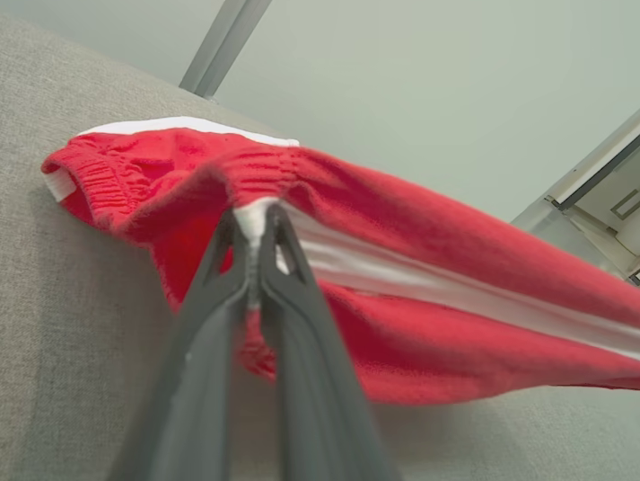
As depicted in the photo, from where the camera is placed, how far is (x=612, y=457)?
0.462m

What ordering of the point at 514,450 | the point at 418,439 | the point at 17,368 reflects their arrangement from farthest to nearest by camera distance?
1. the point at 514,450
2. the point at 418,439
3. the point at 17,368

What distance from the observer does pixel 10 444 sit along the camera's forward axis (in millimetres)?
136

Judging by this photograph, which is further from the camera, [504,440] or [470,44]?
[470,44]

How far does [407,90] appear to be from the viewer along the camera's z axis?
0.848 metres

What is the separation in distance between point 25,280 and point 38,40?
0.234 metres

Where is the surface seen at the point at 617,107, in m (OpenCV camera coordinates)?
(0.643, -0.293, 1.039)

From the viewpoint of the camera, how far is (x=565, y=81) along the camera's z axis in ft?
3.104

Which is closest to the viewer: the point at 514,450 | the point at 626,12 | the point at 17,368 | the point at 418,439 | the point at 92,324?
the point at 17,368

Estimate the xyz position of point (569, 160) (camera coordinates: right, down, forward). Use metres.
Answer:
(0.570, -0.188, 1.104)

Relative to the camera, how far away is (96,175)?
0.175 meters

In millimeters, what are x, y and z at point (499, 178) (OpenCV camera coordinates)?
(411, -147, 1094)

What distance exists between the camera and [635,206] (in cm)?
444.9

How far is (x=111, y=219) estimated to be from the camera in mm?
167

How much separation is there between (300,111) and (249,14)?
0.684 feet

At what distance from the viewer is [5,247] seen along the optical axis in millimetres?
172

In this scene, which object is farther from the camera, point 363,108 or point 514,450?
point 363,108

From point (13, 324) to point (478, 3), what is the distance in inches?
33.79

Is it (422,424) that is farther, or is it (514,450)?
(514,450)

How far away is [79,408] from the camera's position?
158 mm

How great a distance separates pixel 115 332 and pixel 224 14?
567 mm

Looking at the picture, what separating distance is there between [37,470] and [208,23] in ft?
2.031

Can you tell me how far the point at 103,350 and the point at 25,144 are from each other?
0.127 meters
